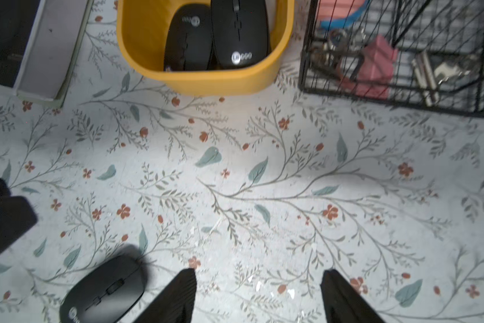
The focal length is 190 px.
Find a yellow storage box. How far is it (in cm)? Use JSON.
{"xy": [145, 17], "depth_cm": 20.9}
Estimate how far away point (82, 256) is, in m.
0.238
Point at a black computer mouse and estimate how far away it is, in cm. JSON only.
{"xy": [99, 300], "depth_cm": 20.2}
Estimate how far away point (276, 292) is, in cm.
21.4
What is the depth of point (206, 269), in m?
0.223
